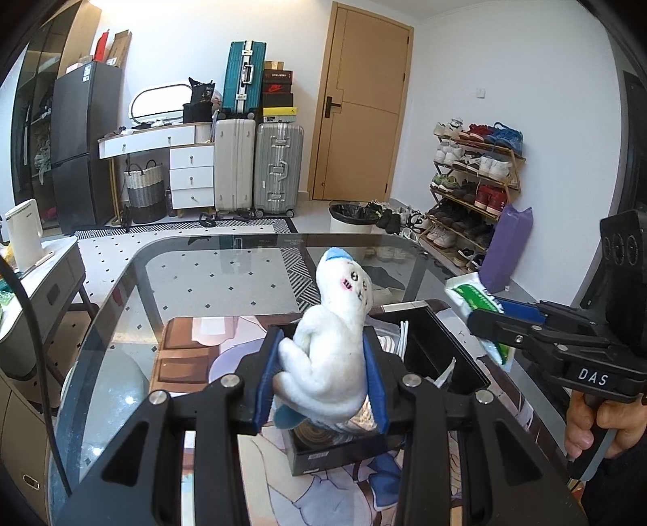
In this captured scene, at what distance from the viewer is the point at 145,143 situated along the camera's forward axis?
1.283 m

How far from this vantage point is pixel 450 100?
1.546 meters

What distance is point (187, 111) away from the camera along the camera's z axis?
4.324 feet

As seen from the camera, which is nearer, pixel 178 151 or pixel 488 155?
pixel 488 155

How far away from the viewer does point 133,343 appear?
23.7 cm

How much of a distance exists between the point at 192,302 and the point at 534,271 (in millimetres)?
1717

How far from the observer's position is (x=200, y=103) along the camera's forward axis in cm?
131.9

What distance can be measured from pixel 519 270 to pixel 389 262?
1.351 metres

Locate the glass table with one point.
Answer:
(210, 283)

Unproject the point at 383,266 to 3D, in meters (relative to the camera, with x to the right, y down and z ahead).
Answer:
(0.127, -0.006, 0.503)

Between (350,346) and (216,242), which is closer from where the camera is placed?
(350,346)

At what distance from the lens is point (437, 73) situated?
1.565 meters

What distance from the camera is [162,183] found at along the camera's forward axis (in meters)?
1.601

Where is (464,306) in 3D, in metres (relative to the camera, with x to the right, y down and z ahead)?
(0.095, 0.025, 0.146)

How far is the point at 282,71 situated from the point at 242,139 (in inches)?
26.70

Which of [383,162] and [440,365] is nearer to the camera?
[440,365]

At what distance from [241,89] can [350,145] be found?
4.025ft

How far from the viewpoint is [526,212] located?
1.105m
